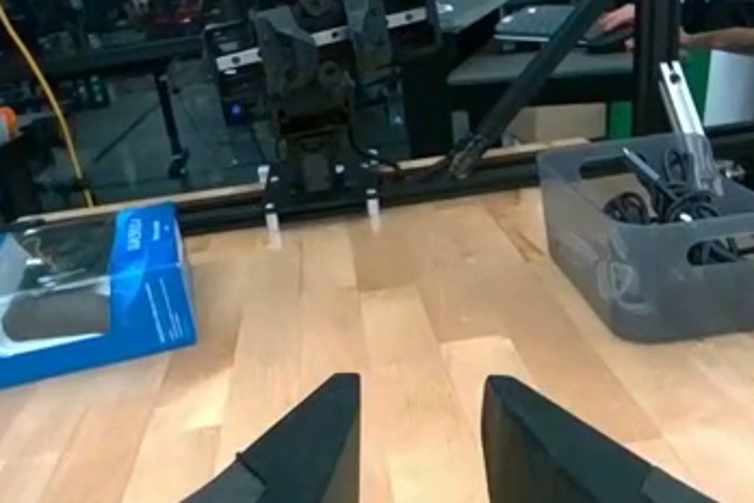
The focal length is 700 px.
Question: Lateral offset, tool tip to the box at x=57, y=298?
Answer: Left by 22.2 cm

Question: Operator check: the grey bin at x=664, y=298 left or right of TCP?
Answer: Right

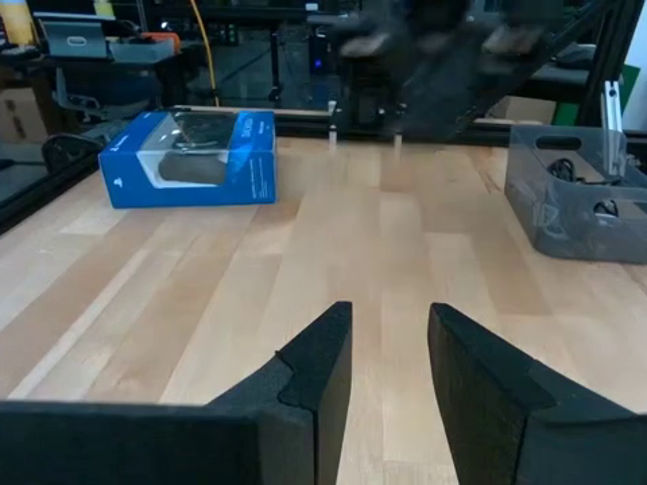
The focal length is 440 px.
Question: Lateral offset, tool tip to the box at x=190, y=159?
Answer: Left by 19.2 cm

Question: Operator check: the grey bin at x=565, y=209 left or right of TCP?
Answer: Right

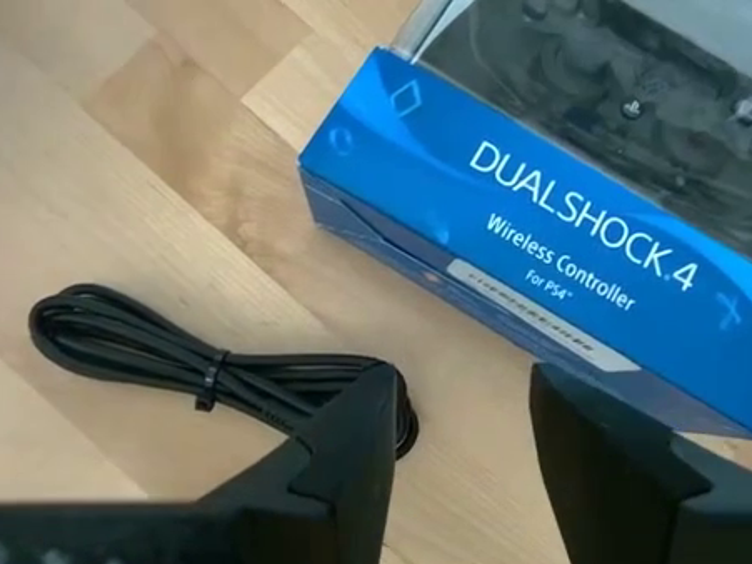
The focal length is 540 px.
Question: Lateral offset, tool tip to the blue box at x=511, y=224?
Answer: Right by 1.9 cm

